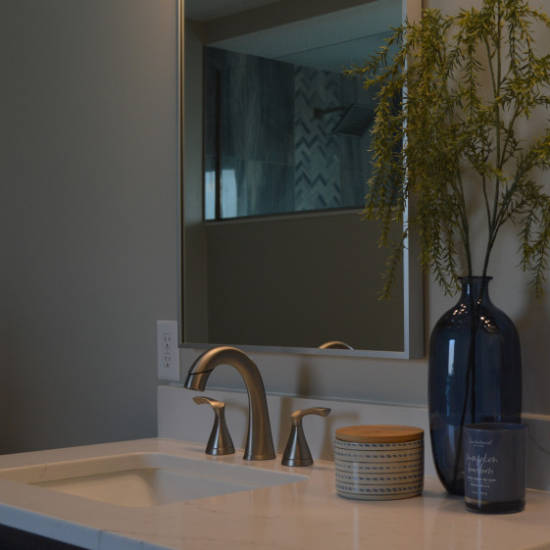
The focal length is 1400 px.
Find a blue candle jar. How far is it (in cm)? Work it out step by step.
Pixel: (494, 467)
Opposite edges: (494, 423), (495, 512)
Span in the image = √((495 - 494)² + (512 - 423)²) = 89 px
Actual span ≈ 10.3 cm
Depth = focal length · actual span / span in the image = 1400 · 10.3 / 89 = 162.0 cm
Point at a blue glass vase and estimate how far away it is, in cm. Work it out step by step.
Pixel: (470, 376)
Opposite edges: (450, 492), (487, 278)
Span in the image = √((487 - 450)² + (492 - 278)²) = 217 px
Actual span ≈ 26.7 cm
Depth = focal length · actual span / span in the image = 1400 · 26.7 / 217 = 172.3 cm
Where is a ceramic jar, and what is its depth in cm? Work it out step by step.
Pixel: (378, 462)
Opposite edges: (335, 463), (423, 461)
Span in the image = √((423 - 335)² + (463 - 461)²) = 88 px
Actual span ≈ 10.7 cm
Depth = focal length · actual span / span in the image = 1400 · 10.7 / 88 = 170.2 cm
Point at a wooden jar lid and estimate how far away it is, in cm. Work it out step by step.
Pixel: (378, 433)
Opposite edges: (335, 433), (422, 433)
Span in the image = 422 - 335 = 87 px
Actual span ≈ 10.8 cm
Depth = focal length · actual span / span in the image = 1400 · 10.8 / 87 = 173.8 cm
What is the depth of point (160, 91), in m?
2.368
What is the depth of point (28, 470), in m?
1.976
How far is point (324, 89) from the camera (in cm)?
203.5
